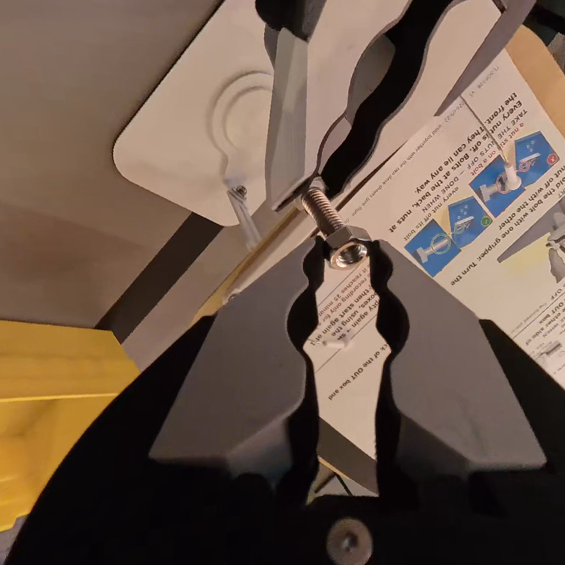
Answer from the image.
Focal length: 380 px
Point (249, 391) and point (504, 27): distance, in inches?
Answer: 6.1in
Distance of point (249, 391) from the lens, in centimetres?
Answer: 7.8cm
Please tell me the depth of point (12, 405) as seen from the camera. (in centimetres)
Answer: 49.1cm
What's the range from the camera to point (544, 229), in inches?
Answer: 10.3in
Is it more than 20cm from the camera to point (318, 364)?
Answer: yes
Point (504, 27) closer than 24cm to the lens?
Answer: yes
